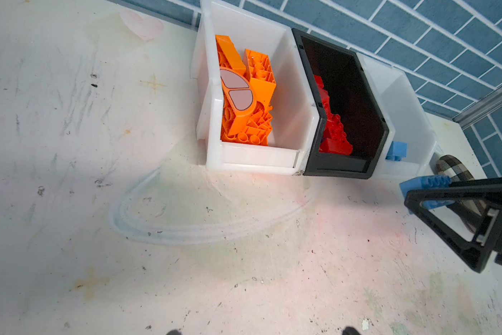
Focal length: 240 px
If the hand keeps moving straight where it points, how far until the fingertips are level with the white bin @ column 256, row 33, in cm? Roughly is fine.
Answer:
30 cm
How far is the black bin @ column 330, row 61 from my fingertips, in cm? Roughly is fine.
Answer:
38 cm
To point the jaws dead-on at the white bin @ column 256, row 33, how much should they move horizontally and vertically in the gripper's frame, in cm? Roughly is fine.
Answer:
left by 1 cm, up by 12 cm
